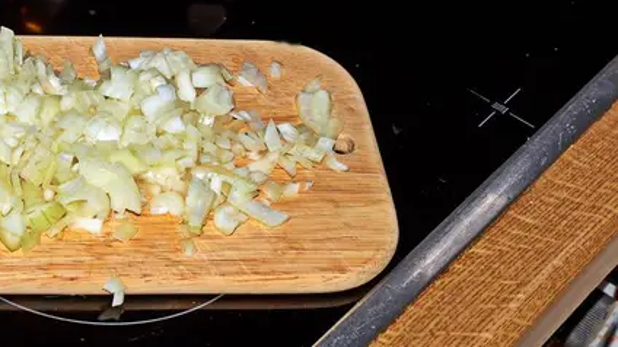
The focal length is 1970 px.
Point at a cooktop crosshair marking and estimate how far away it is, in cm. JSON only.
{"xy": [500, 108], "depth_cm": 92.0}
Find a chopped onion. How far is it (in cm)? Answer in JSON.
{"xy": [98, 146], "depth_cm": 83.9}
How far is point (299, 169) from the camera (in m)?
0.870
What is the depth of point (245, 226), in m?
0.841
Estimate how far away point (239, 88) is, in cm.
90.1
